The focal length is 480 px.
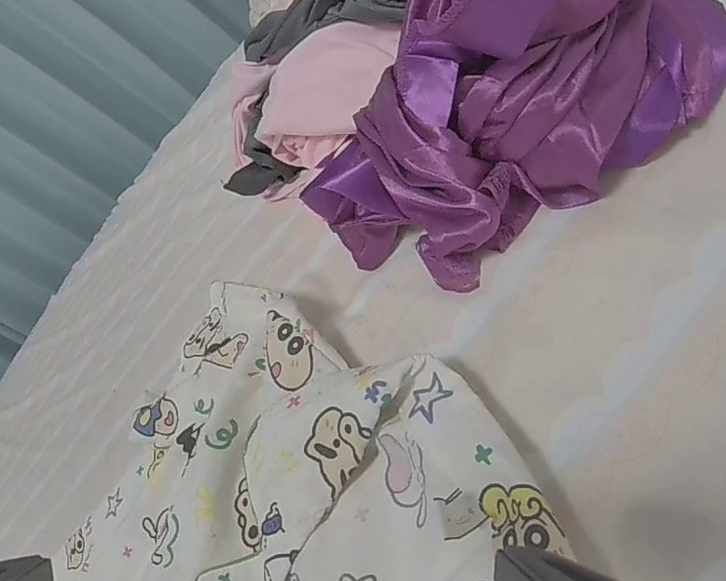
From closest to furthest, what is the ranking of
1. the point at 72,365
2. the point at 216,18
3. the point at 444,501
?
1. the point at 444,501
2. the point at 72,365
3. the point at 216,18

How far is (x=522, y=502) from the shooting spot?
15.9 centimetres

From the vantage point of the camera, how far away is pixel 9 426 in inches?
31.53

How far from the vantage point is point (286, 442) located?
248 millimetres

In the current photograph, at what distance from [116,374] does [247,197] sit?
262 millimetres

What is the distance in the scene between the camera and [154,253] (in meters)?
0.66

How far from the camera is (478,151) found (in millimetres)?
239

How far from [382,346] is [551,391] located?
3.99 inches

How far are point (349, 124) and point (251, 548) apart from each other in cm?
27.8

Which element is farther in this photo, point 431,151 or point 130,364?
point 130,364

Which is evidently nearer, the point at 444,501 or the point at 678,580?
the point at 678,580

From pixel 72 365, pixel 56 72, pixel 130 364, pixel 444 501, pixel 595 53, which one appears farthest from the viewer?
pixel 56 72

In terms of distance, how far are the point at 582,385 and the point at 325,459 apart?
123mm

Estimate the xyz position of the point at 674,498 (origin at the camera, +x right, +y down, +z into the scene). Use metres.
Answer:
(0.107, 0.066, 0.144)

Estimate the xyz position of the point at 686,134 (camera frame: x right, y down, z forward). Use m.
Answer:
(0.156, -0.074, 0.211)

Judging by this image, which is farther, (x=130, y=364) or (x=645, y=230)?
(x=130, y=364)

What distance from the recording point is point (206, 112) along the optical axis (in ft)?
3.00

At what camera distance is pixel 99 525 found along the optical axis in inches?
13.87

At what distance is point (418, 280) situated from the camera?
0.28 metres

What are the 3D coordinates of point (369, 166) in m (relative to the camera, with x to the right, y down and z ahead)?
(0.005, -0.072, 0.282)

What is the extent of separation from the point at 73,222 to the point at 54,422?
37.39 inches

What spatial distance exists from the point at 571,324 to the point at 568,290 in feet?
0.06

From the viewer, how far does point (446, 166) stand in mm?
238
